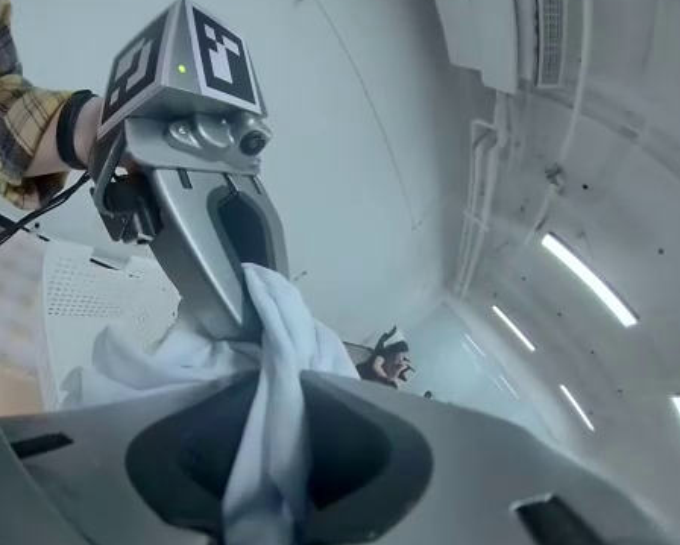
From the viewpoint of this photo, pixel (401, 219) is 2.5 m away.
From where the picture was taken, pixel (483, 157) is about 1.8 m away.
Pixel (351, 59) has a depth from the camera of 1.1 m.
